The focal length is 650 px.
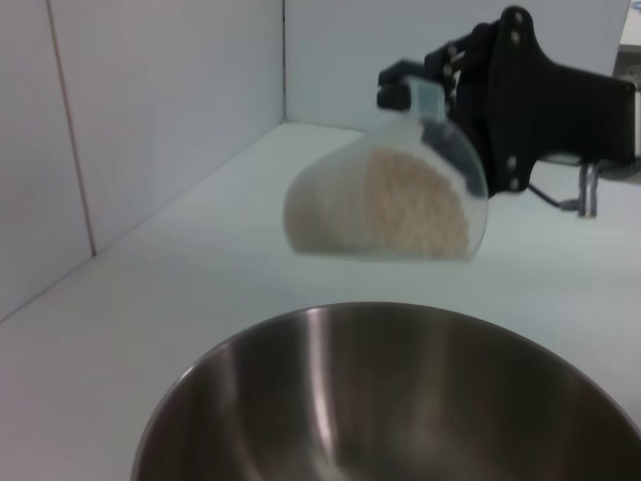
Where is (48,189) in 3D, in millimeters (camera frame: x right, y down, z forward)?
(-214, -40, 513)

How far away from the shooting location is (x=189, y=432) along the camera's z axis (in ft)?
1.025

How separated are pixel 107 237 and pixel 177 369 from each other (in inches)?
7.64

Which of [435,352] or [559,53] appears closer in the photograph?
[435,352]

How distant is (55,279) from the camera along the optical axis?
21.45 inches

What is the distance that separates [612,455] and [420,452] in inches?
4.32

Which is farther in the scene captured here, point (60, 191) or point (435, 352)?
point (60, 191)

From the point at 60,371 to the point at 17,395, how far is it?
31mm

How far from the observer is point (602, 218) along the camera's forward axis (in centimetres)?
65.3

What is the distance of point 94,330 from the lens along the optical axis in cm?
49.0

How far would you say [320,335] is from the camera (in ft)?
1.216

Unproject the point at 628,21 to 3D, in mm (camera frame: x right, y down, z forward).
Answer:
(749, -533, 1614)

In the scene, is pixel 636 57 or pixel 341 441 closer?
pixel 341 441

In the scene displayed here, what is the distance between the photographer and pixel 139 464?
26.6 cm

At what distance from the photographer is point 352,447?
377 mm

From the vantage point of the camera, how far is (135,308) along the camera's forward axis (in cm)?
51.4

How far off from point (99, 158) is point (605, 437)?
442 mm

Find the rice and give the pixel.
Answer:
[402, 206]
